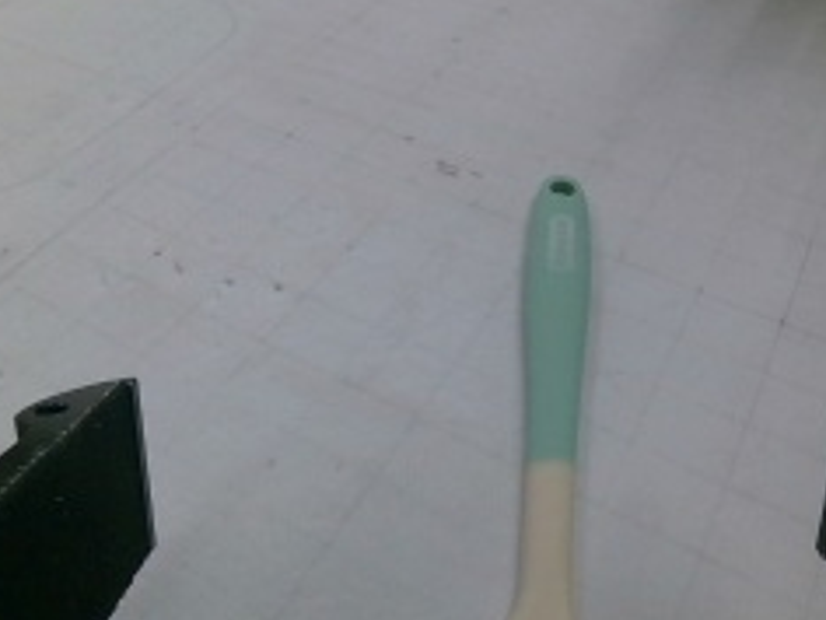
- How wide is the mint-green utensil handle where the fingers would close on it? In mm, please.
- Approximately 16 mm
